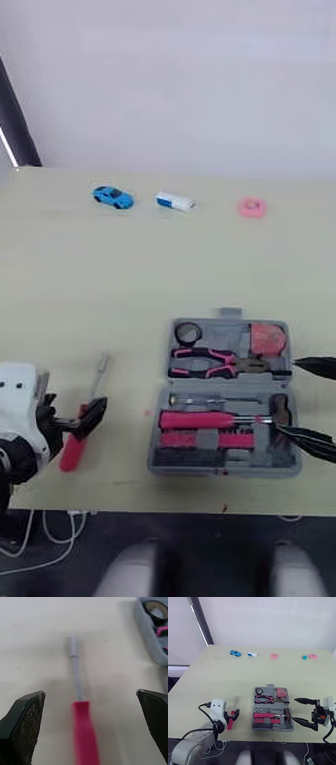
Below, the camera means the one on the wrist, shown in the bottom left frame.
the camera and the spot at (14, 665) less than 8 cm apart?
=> No.
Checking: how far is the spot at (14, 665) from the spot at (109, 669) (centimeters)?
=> ~10.5 cm.
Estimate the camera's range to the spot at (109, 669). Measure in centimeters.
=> ~15.8 cm.
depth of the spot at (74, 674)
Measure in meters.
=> ~0.150 m.
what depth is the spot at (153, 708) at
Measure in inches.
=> ~3.2 in.
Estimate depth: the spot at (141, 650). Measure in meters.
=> ~0.173 m.
